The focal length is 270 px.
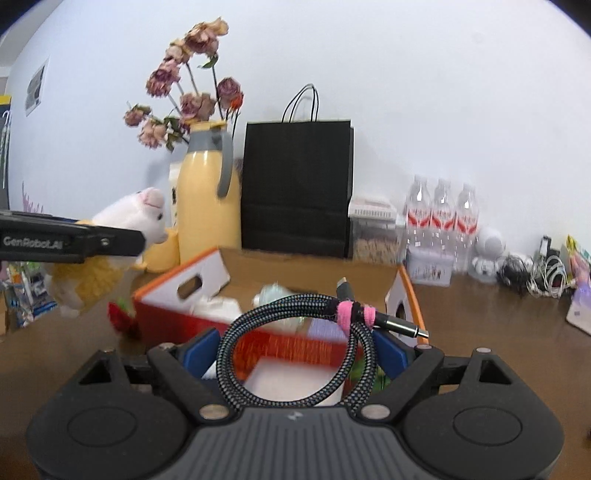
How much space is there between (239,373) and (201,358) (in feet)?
0.579

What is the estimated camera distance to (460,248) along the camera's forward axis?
0.571 meters

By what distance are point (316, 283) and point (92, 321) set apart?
381 mm

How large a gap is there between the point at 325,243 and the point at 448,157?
373mm

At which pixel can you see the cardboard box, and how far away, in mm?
(207,284), 437 mm

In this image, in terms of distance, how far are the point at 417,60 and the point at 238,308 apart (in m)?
0.695

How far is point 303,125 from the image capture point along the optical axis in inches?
21.28

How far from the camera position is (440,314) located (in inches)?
16.40

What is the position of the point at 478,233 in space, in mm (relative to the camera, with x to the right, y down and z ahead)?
(438, -79, 555)

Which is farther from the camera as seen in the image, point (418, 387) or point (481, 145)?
point (481, 145)

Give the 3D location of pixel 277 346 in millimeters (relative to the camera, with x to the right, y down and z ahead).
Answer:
(-18, 75, 249)

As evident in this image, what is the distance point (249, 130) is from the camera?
0.578 m

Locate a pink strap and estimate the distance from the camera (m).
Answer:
(344, 314), 0.138 m

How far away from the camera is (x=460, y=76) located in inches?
18.48

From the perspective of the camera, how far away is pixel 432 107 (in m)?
0.525

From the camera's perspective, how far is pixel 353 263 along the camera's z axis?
1.426 feet

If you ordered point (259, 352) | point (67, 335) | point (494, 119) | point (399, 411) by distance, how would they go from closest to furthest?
1. point (399, 411)
2. point (259, 352)
3. point (67, 335)
4. point (494, 119)

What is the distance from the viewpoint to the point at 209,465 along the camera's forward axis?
3.8cm

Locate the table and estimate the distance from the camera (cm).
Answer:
[480,332], 35.4 cm

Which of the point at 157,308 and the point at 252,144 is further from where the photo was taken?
the point at 252,144

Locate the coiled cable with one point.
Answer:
(296,343)
